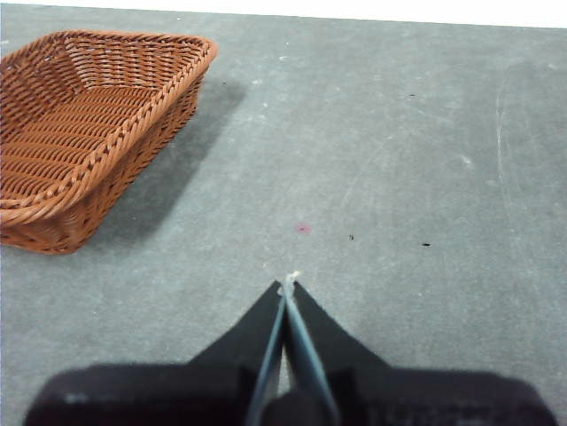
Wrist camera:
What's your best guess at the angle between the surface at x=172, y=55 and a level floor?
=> approximately 77 degrees
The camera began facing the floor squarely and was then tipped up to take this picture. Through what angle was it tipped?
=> approximately 48 degrees
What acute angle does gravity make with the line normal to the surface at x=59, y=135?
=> approximately 3 degrees
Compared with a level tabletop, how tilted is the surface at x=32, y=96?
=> approximately 74 degrees
